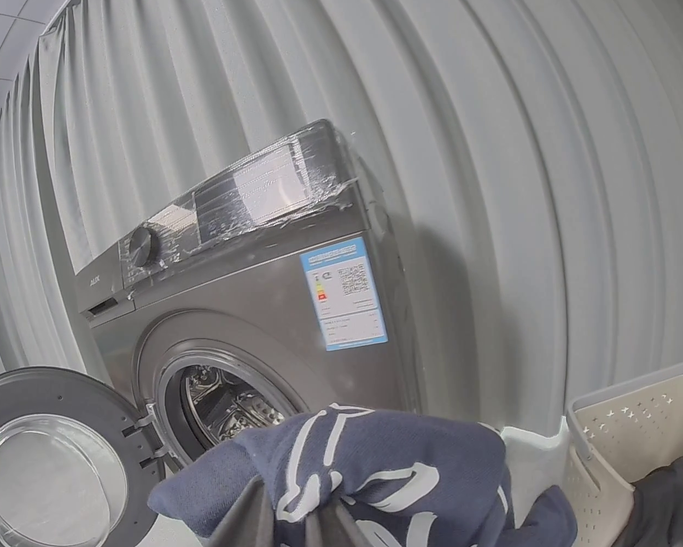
the point at (x=56, y=500) vs the point at (x=180, y=511) farther = point at (x=56, y=500)
spatial distance the point at (x=180, y=511) to the point at (x=357, y=178) (mm) = 300
range to the point at (x=357, y=178) (mm) = 295
